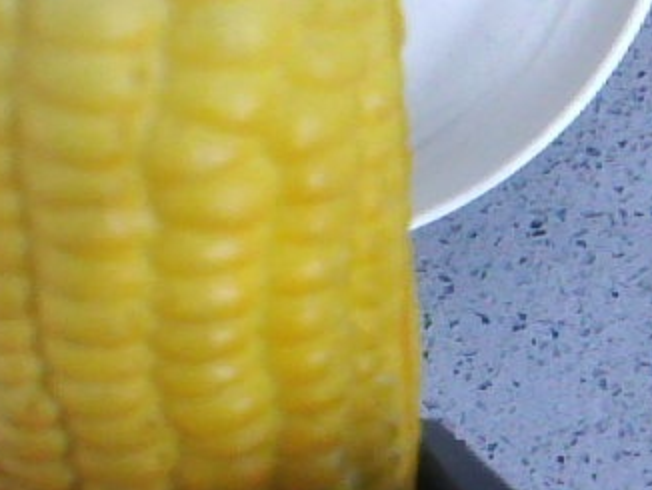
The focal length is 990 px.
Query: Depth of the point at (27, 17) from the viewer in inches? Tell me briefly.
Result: 2.7 inches.
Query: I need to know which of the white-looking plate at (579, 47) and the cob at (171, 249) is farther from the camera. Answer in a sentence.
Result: The white-looking plate sits farther back.
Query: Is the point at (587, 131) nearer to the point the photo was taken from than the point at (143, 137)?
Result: Nope.
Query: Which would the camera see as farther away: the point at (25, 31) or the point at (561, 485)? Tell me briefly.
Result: the point at (561, 485)
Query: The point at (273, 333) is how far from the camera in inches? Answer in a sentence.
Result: The point at (273, 333) sits about 3.2 inches away.
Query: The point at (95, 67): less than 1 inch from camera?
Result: Nope.
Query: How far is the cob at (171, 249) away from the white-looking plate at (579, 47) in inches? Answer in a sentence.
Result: That's roughly 7.1 inches.
